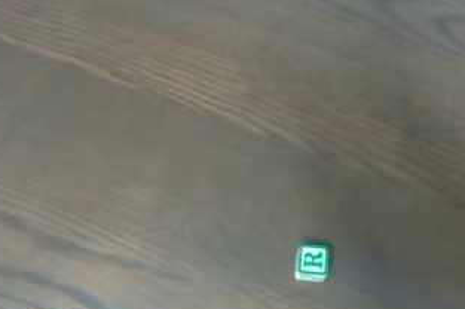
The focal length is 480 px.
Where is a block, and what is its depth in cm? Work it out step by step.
Location: (312, 259)
Opposite edges: (311, 281), (314, 244)
Apparent size = √((314 − 311)² + (281 − 244)²) = 37 px
True size ≈ 3.6 cm
Depth = focal length × true size / apparent size = 480 × 3.6 / 37 = 46.7 cm
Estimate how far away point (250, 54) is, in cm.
60.1
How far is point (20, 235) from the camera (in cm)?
49.2
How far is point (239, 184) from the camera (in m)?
0.53
